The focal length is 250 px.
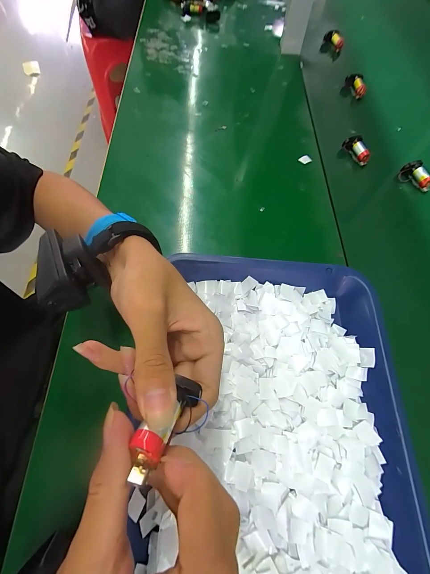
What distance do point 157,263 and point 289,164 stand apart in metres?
0.34

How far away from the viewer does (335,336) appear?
0.28m

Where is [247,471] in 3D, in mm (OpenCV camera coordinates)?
(28, 161, 221)

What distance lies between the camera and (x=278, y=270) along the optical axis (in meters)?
0.29

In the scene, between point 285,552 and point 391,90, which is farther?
point 391,90

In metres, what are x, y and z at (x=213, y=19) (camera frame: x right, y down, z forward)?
(-0.003, -0.602, 0.567)

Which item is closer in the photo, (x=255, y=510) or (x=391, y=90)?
(x=255, y=510)

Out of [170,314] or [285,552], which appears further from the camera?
[285,552]

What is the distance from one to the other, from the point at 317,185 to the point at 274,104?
217 mm

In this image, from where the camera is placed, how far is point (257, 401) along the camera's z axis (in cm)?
24.6

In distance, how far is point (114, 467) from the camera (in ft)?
0.36

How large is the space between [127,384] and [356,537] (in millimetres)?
236

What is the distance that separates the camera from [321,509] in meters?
0.21

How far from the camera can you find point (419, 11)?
693 mm

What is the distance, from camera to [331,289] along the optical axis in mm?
301

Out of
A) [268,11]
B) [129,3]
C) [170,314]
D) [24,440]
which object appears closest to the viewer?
[170,314]

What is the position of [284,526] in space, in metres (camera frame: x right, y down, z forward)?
(0.057, 0.196, 0.206)

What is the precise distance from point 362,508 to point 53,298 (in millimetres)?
305

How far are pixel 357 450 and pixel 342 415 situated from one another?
3.0cm

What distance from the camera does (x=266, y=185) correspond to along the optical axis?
15.88 inches

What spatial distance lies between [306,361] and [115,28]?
1344 mm

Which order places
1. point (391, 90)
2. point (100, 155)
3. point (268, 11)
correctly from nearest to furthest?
point (268, 11), point (391, 90), point (100, 155)

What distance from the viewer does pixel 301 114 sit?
1.489 ft
